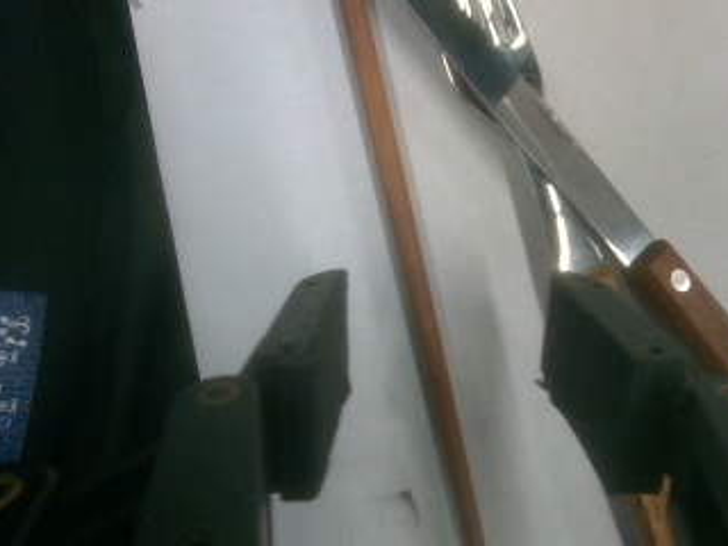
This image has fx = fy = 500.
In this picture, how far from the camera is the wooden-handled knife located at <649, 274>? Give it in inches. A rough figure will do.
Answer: Maybe 4 in.
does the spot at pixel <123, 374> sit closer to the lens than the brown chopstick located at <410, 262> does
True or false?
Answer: False.
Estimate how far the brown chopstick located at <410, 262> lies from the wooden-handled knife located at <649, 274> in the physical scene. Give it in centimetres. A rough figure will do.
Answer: Just about 6 cm.
